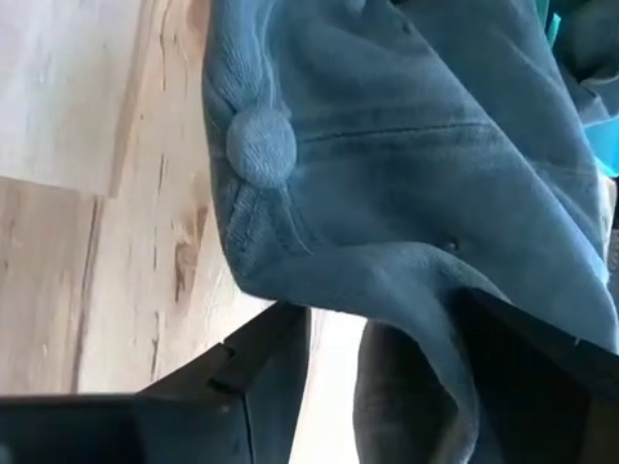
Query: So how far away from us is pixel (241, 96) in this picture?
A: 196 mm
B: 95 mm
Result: B
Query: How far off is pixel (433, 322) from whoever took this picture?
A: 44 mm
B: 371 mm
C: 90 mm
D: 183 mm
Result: C
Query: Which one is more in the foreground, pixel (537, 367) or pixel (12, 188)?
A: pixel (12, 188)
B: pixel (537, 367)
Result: B
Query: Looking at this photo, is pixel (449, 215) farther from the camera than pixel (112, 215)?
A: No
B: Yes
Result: A
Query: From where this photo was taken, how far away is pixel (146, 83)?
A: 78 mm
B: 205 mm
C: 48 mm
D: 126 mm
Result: B
